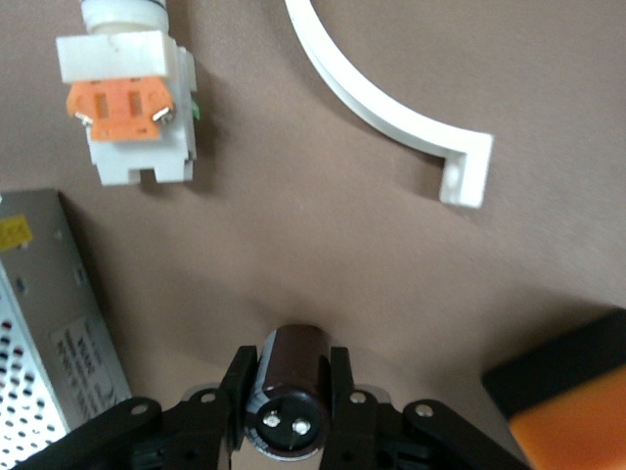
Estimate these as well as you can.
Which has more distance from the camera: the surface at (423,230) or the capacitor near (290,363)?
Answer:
the surface at (423,230)
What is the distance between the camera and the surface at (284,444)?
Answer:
about 128 mm
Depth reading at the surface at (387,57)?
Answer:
about 144 mm
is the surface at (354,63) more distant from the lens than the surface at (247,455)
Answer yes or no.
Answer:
no
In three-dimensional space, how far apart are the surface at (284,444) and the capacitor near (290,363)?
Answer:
about 26 mm
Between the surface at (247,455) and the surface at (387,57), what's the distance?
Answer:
about 187 mm
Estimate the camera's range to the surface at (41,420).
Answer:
about 137 mm
